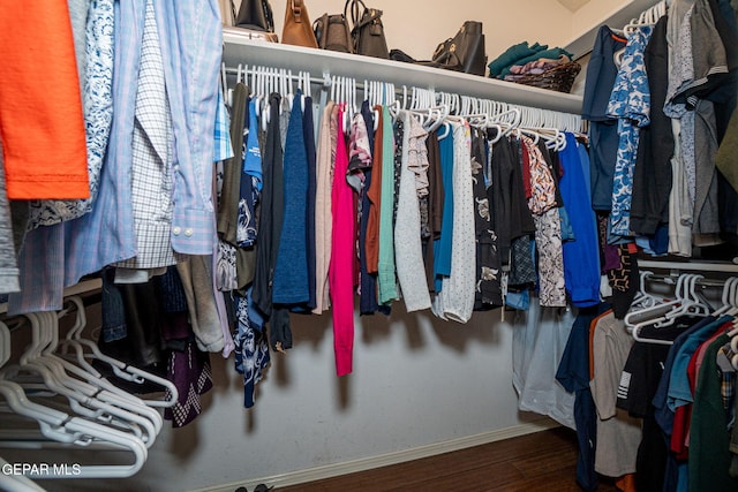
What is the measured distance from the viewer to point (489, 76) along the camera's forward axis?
1.68m

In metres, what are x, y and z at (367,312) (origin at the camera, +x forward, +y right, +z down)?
(1.09, -0.01, 0.23)

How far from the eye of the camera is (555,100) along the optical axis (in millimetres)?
1494

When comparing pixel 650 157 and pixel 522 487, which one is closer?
pixel 650 157

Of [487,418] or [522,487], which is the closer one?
[522,487]

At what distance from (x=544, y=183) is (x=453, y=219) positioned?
0.42 metres

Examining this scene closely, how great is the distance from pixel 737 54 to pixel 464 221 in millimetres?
901

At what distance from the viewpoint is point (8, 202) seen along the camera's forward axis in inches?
13.9

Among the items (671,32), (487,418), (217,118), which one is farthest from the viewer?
(487,418)

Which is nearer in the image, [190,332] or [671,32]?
[190,332]

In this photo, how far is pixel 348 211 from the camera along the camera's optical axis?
107cm

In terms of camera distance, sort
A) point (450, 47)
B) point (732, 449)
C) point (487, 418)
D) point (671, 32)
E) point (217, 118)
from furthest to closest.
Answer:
1. point (487, 418)
2. point (450, 47)
3. point (671, 32)
4. point (732, 449)
5. point (217, 118)

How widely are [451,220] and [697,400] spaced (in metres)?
0.91

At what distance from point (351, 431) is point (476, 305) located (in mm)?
964

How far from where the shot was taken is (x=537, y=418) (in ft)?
6.45

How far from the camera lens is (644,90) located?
3.69 ft

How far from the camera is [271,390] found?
1492 millimetres

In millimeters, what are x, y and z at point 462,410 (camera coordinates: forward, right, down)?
(1820, 531, 932)

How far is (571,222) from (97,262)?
1.50 m

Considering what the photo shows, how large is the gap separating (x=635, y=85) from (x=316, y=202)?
1194mm

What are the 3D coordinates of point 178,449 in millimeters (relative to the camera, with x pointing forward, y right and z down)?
(1380, -818, 875)

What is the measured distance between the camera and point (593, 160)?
1330mm

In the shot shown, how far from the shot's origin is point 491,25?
1783 millimetres
